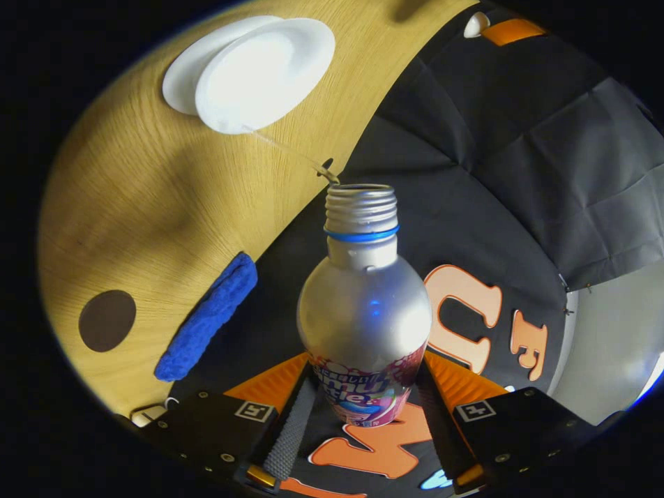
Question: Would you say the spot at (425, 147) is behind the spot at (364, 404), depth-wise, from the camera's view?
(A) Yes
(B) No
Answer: (A)

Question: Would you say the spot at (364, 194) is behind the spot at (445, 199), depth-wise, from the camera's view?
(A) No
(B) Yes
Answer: (A)

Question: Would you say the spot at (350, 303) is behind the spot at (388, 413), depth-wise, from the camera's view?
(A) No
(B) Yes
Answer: (A)

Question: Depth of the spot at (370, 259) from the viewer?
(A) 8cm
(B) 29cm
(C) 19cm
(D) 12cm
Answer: (A)

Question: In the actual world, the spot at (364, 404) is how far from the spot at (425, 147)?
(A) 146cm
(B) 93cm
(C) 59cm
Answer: (C)

